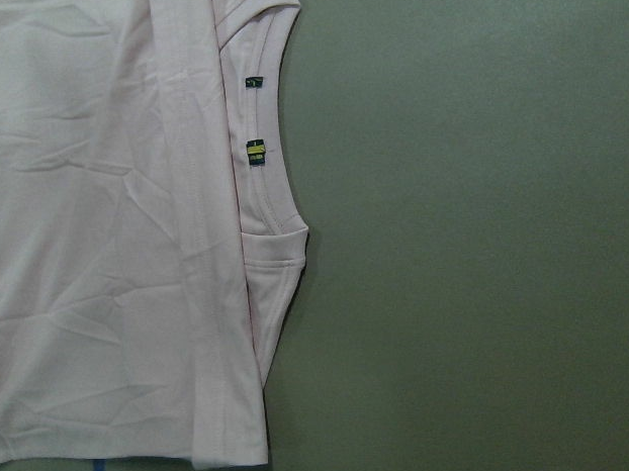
how far between point (95, 104) and point (524, 172)
In cm, please. Answer in a sentence.
Answer:
A string stretched from point (95, 104) to point (524, 172) would measure 30.9 cm.
How far from the camera would you say point (70, 110) is, in cm? Answer in a sentence.
Answer:
The range from the camera to point (70, 110) is 36.8 cm.
depth check: point (95, 104) vs point (458, 418), which is farther
Answer in a sentence.
Answer:
Of point (95, 104) and point (458, 418), the more remote from the camera is point (95, 104).
Let me know the depth of point (409, 114). In cm, please. Answer in a sentence.
Answer:
From the lens, point (409, 114) is about 28.2 cm away.
Which of point (74, 301) and point (524, 172) is at the greater distance from the camera? Answer in a sentence.
Answer:
Of point (74, 301) and point (524, 172), the one with the larger depth is point (74, 301).
